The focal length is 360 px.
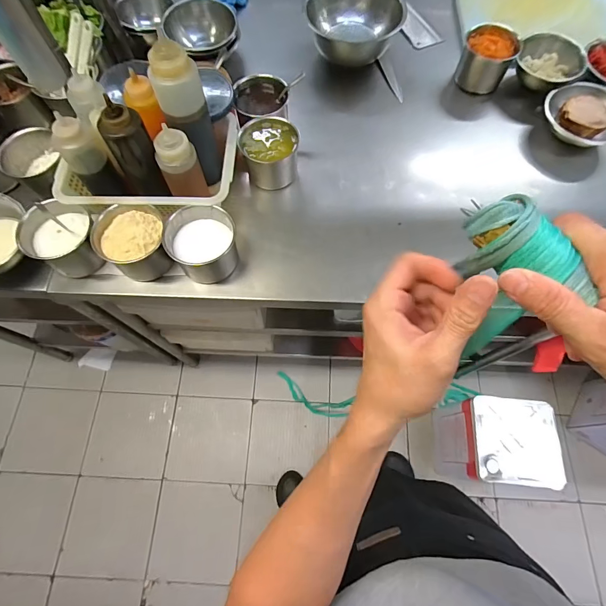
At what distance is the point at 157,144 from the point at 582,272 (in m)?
0.596

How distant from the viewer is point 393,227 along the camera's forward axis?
28.37 inches

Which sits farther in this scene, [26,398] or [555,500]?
[26,398]

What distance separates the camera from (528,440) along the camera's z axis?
101.5 centimetres

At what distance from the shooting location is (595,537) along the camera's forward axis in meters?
1.250

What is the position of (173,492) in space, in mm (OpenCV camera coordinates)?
(-472, 692, 1300)

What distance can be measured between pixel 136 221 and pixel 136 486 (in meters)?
1.112

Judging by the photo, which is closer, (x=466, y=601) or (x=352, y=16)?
(x=466, y=601)

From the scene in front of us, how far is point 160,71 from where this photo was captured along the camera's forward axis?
53.8cm

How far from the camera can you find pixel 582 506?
129.0cm

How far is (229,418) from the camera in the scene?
139.3cm

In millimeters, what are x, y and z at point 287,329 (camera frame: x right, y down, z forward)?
(-45, 75, 1014)

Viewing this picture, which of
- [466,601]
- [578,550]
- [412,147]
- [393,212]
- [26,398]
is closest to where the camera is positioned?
[466,601]

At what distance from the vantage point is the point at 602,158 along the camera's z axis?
770 millimetres

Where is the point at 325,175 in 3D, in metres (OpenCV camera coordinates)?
(0.049, -0.276, 0.770)

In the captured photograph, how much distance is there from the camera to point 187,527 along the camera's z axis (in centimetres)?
125.0

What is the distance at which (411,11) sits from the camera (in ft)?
3.090

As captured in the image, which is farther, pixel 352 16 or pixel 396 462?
pixel 396 462

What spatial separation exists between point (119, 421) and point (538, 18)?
1.827 meters

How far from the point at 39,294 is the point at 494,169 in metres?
0.963

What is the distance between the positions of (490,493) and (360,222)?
1.171 metres

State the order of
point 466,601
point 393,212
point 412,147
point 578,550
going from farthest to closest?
point 578,550 → point 412,147 → point 393,212 → point 466,601

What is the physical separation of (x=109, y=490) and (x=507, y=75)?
68.92 inches
